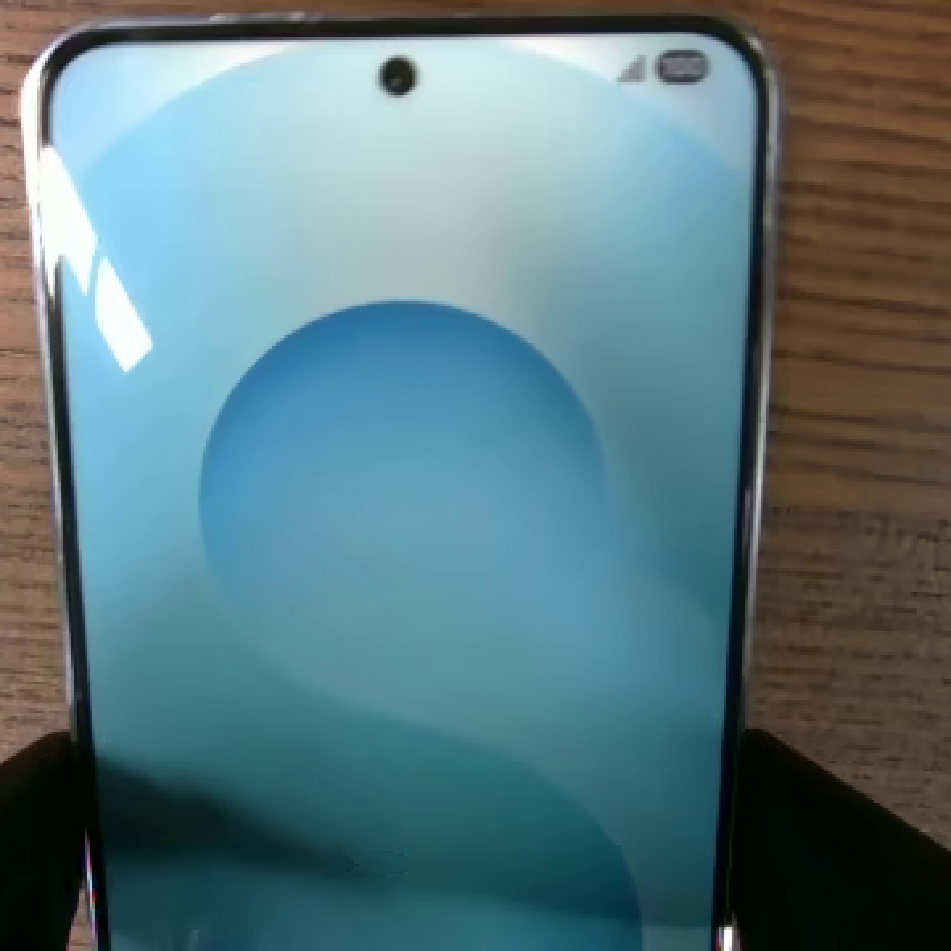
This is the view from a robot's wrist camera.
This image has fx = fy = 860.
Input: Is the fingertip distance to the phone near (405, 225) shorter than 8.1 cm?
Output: Yep.
